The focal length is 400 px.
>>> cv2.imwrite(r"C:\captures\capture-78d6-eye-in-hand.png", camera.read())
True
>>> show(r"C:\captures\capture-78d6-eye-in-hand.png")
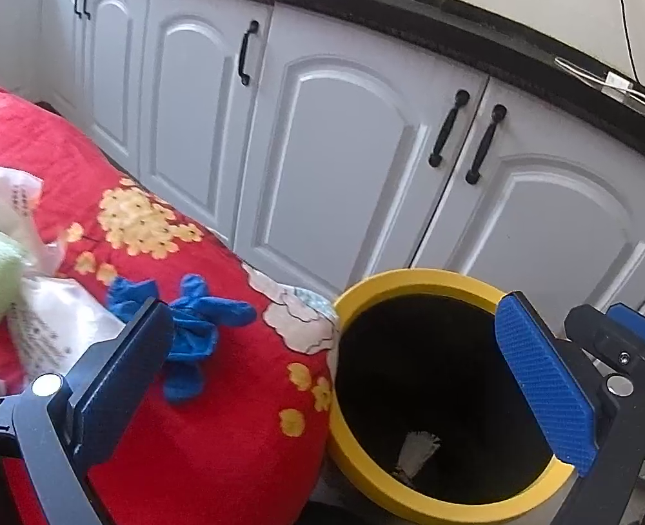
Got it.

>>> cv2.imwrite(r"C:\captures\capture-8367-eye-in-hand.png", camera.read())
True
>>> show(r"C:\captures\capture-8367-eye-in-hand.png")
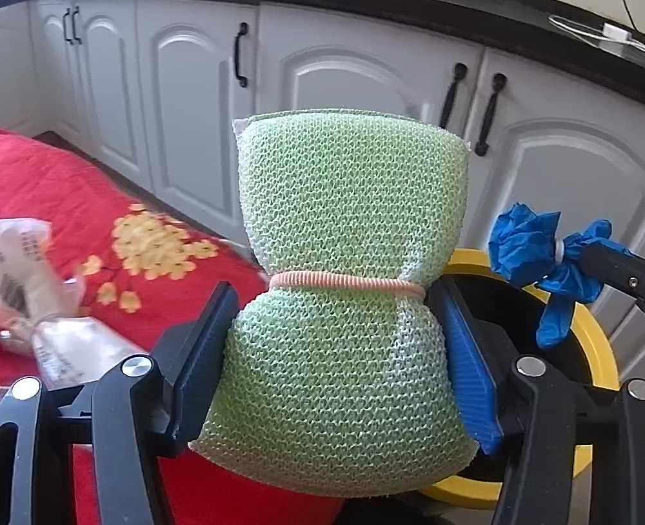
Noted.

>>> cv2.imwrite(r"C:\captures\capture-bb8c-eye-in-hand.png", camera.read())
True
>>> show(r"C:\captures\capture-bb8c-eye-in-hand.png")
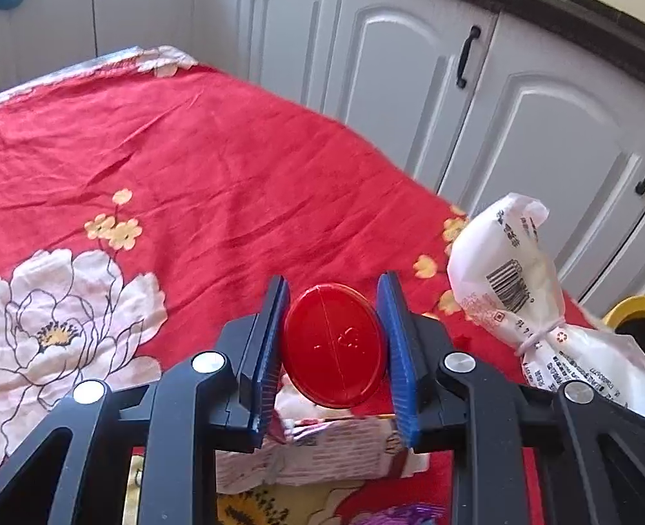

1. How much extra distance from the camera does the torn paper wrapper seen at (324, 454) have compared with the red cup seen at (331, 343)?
Around 3 in, I think.
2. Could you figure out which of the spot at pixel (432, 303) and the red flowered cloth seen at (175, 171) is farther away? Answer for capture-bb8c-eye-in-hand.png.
The red flowered cloth seen at (175, 171) is the more distant one.
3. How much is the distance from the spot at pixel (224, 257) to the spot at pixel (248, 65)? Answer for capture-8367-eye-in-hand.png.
Somewhere around 21 in.
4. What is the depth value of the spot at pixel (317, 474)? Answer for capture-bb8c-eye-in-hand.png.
Around 7 in.
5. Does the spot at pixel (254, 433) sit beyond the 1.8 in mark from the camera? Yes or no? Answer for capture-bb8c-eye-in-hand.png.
yes
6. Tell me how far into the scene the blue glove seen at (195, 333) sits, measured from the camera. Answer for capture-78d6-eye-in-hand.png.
Estimated at 8 in.
